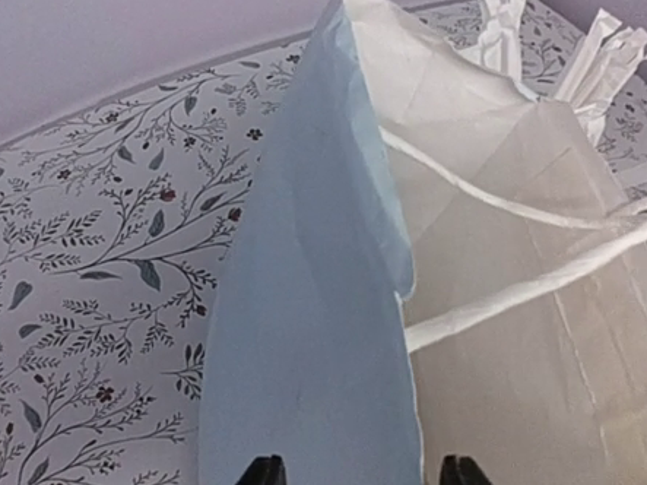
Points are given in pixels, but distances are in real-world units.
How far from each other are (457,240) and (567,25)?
29.31 inches

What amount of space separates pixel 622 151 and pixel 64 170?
2.191 ft

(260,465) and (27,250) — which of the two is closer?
(260,465)

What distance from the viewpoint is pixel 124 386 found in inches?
14.44

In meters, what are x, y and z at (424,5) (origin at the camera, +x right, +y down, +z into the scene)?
(0.158, -0.382, 0.727)

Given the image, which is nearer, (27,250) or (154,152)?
(27,250)

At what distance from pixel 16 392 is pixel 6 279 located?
0.372 ft

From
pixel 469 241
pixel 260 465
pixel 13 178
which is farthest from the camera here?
pixel 13 178

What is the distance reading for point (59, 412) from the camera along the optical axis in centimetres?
34.8

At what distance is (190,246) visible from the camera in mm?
442

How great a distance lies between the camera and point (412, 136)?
17.0 cm

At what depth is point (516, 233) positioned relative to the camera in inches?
6.91

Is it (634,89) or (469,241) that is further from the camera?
(634,89)

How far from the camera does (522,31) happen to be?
70.0cm

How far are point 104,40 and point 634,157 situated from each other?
2.195 ft

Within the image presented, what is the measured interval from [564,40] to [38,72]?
760 mm

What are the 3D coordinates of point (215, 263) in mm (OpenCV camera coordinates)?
(-96, 19, 434)

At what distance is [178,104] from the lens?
546 mm

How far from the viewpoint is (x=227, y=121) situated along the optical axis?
53.3cm

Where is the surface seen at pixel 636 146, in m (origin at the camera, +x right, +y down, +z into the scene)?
(0.412, -0.126, 0.560)

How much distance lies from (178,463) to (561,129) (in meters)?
0.332

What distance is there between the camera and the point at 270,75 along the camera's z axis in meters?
0.583

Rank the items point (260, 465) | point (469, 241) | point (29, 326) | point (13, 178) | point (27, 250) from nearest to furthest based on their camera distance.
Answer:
point (260, 465) < point (469, 241) < point (29, 326) < point (27, 250) < point (13, 178)
